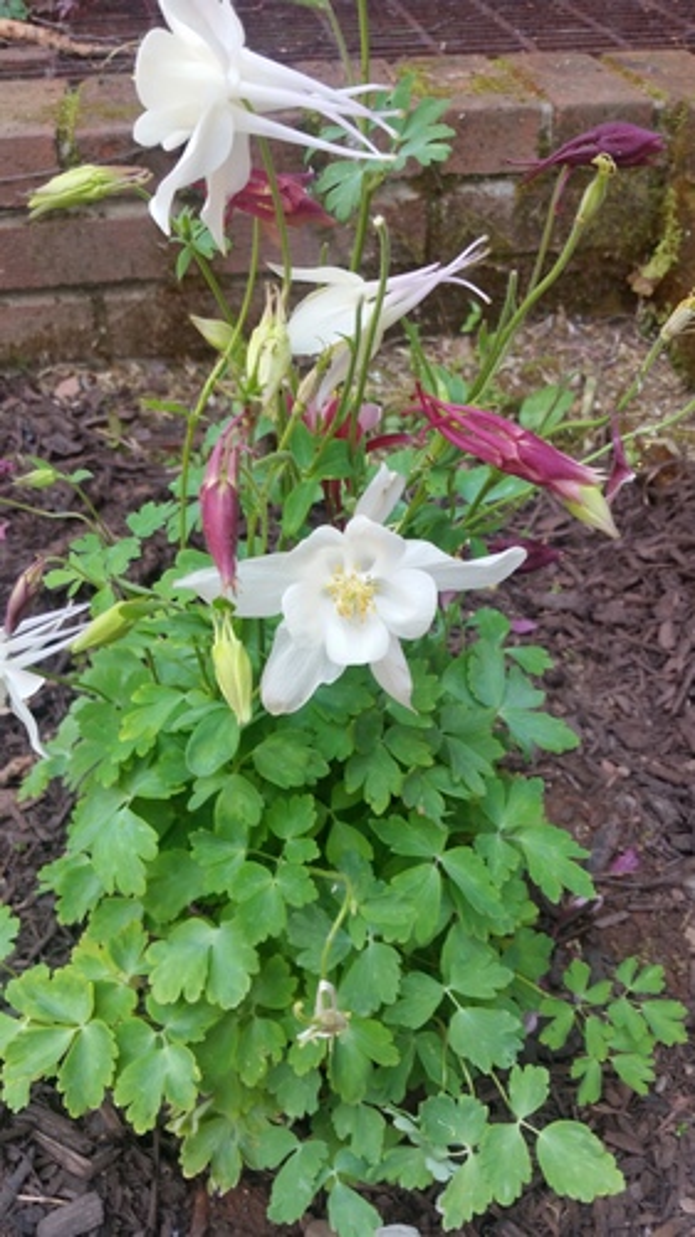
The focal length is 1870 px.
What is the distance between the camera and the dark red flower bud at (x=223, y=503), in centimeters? That's 41.3 centimeters.
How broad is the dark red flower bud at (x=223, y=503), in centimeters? Around 0.8 centimeters across.
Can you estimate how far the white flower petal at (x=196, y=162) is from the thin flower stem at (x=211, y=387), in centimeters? Around 5.4 centimeters.
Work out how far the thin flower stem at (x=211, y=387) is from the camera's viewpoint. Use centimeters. 43.9 centimeters from the camera.
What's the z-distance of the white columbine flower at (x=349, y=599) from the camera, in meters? It's roughly 0.449 meters from the lens.
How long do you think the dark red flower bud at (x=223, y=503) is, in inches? Approximately 1.5 inches.
